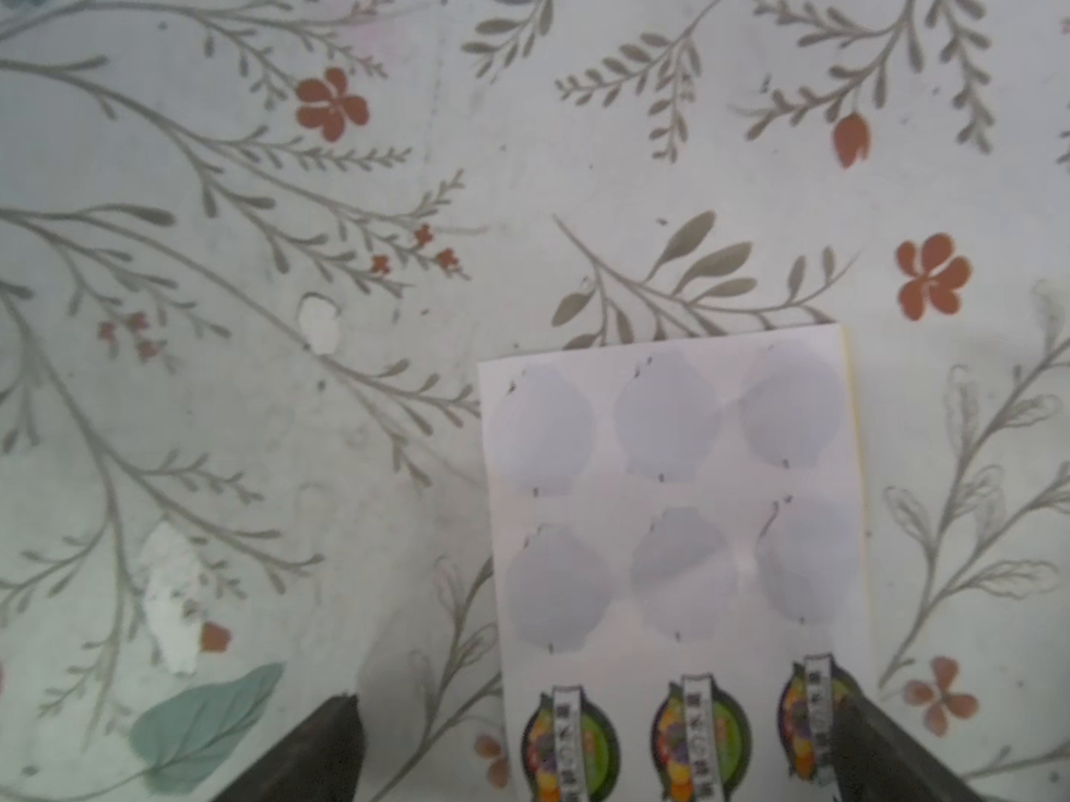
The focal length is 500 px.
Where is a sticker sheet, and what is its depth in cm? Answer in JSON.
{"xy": [675, 458], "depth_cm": 9.5}
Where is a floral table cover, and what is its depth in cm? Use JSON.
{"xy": [265, 208], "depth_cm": 9.7}
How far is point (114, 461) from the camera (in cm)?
9.6
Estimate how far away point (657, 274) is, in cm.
9.6
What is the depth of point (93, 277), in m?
0.097
